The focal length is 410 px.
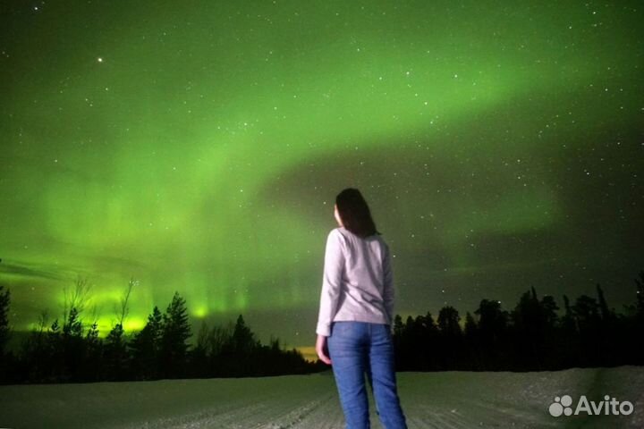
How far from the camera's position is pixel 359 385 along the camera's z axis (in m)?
2.36

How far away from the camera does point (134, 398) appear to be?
10.4m

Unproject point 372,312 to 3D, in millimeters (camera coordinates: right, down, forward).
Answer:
(305, 592, 2455)

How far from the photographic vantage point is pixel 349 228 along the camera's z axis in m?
2.63

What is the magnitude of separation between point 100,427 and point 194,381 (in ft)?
35.7

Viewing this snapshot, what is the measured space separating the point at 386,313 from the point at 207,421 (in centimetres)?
501

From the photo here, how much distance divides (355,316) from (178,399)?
9.70 meters

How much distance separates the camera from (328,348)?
2441mm

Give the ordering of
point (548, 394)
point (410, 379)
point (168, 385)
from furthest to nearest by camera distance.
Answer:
1. point (410, 379)
2. point (168, 385)
3. point (548, 394)

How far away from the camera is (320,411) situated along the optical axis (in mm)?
7090

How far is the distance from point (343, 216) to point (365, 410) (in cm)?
117

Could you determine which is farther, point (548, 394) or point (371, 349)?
point (548, 394)

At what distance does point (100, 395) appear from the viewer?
10.4 meters

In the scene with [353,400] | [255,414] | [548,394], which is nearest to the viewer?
[353,400]

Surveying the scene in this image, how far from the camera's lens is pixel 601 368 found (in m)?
10.2

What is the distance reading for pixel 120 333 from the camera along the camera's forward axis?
1896 inches

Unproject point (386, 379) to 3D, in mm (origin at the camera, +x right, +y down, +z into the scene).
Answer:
(388, 987, 2430)

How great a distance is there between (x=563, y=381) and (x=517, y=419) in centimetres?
437

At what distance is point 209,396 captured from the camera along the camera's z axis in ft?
36.0

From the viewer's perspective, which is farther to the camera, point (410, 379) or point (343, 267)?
point (410, 379)

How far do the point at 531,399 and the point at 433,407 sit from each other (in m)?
2.08

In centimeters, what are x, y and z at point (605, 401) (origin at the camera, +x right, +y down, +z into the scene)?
(480, 317, 688)

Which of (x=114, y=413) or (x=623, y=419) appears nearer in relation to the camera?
(x=623, y=419)
